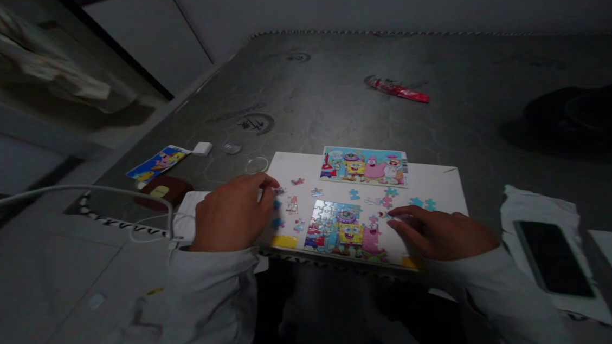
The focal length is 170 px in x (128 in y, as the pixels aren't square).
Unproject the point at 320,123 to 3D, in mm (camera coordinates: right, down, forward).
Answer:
(50, -215, 568)

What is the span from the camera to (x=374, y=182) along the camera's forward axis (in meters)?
0.295

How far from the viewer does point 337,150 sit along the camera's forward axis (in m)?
0.339

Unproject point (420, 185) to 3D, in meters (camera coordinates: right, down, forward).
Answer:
(0.199, 0.031, 0.284)

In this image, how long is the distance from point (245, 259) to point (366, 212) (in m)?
0.192

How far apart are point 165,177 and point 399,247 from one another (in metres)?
0.598

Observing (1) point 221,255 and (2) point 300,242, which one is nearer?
(1) point 221,255

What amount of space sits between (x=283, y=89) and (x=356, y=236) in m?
0.750

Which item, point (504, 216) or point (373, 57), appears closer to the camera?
point (504, 216)

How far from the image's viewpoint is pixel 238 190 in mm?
194

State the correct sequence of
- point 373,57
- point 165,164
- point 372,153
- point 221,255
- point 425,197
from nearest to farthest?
point 221,255 → point 425,197 → point 372,153 → point 165,164 → point 373,57

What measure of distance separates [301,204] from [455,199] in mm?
253

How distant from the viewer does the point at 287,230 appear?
0.265 metres

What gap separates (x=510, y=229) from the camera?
0.345 meters

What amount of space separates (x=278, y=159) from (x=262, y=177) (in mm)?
114

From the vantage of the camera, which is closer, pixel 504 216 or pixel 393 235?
pixel 393 235

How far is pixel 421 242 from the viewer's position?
209 millimetres

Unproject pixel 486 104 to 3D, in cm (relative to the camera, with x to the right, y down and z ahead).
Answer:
(61.5, -30.3, 55.6)

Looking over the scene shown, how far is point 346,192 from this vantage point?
0.289 meters

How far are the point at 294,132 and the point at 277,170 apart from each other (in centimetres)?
28.3

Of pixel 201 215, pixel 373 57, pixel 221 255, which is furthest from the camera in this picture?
pixel 373 57

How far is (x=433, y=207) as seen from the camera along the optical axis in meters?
0.263

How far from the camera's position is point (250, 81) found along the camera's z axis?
0.742 metres
